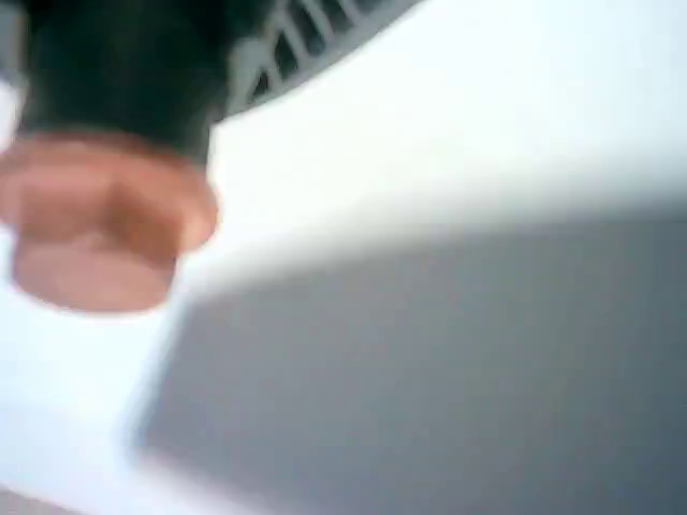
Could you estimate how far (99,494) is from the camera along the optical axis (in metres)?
0.20

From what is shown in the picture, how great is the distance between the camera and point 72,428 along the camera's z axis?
222 millimetres

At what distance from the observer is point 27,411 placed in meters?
0.23

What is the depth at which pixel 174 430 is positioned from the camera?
0.712 ft

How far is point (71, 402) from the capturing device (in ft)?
0.76

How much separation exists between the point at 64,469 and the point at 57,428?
22mm

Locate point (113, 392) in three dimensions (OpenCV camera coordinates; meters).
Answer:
(-0.116, 0.064, 0.233)

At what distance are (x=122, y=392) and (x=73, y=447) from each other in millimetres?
30

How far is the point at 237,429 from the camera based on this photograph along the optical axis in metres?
0.21

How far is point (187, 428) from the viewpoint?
0.22m

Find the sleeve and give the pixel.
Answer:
(118, 63)

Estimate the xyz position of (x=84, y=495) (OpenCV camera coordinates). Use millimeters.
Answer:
(-112, 98, 200)

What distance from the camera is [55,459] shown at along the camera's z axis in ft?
0.70
